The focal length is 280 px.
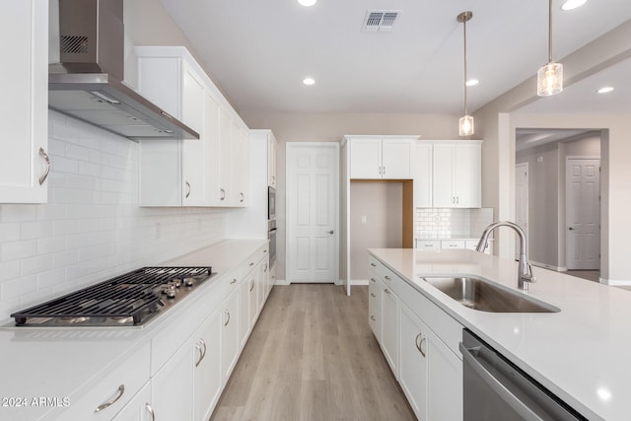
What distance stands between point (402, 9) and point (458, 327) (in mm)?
2443

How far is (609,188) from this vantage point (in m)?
4.82

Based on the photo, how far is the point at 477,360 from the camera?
39.0 inches

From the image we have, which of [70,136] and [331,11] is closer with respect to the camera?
[70,136]

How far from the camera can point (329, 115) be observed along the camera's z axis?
4809 millimetres

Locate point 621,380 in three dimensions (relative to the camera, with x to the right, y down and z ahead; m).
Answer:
(0.74, 0.41, 0.68)

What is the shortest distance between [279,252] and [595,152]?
6.76 meters

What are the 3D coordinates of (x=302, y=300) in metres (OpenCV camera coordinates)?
(-0.19, 1.27, 3.99)

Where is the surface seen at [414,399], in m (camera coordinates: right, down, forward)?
(0.57, 1.09, 1.62)

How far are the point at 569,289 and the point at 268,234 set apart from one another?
10.8 ft

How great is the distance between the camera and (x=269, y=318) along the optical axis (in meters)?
3.32

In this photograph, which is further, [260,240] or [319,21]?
[260,240]

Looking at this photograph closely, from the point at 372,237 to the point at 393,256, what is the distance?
2437mm

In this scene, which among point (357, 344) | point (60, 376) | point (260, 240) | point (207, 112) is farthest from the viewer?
point (260, 240)

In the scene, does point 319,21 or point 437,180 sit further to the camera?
point 437,180

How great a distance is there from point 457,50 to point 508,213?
254 centimetres

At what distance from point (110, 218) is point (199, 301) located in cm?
77

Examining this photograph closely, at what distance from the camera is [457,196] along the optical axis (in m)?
4.57

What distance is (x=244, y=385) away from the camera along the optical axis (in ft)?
6.89

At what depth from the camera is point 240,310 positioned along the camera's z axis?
231 cm

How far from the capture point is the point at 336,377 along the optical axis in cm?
222

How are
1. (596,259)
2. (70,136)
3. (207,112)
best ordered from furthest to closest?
1. (596,259)
2. (207,112)
3. (70,136)

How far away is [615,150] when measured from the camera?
4.84 meters
